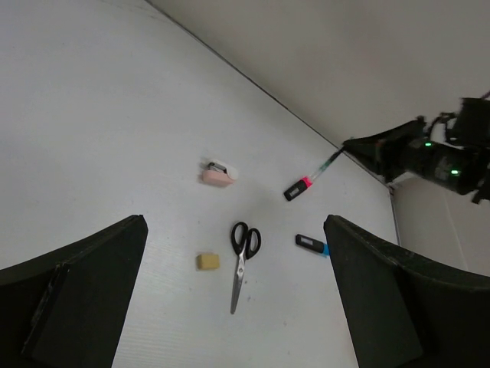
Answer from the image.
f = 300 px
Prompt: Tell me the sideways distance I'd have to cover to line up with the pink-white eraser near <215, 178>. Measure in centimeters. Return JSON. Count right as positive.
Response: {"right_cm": -4.9}

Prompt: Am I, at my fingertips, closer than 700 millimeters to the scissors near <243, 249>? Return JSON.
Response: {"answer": true}

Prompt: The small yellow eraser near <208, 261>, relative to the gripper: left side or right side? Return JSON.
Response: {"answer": "left"}

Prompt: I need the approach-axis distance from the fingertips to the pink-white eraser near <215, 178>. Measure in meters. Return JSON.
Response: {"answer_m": 0.265}

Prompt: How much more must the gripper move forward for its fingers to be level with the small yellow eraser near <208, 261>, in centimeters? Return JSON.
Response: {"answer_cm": 12.5}

